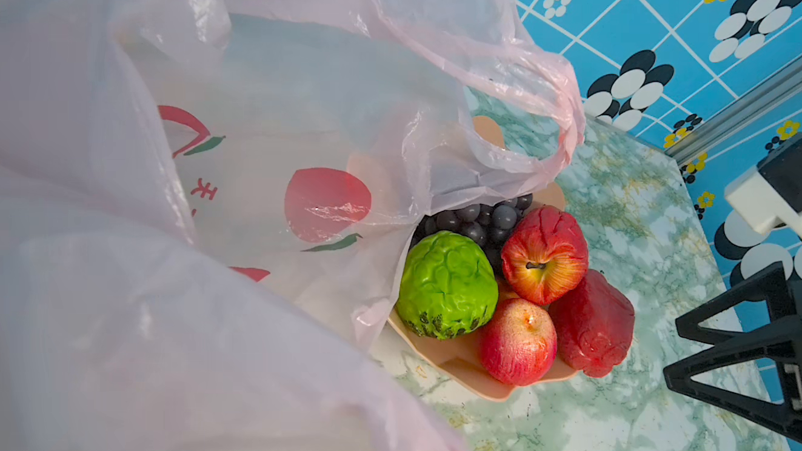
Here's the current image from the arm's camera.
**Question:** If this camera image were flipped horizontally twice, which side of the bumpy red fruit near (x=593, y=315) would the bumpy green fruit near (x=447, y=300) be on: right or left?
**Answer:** Left

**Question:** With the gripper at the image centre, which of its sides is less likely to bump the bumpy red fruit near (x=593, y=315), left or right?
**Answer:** Left

